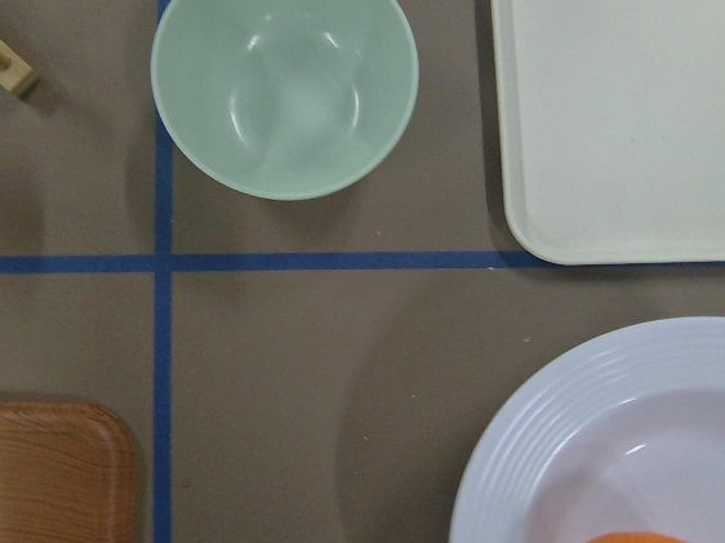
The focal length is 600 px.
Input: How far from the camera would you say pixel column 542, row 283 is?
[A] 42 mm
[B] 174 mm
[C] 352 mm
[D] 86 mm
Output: [C] 352 mm
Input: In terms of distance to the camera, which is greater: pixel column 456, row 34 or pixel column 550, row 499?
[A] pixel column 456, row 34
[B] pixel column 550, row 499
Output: [A] pixel column 456, row 34
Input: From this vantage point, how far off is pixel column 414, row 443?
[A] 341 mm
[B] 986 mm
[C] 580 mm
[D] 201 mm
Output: [A] 341 mm
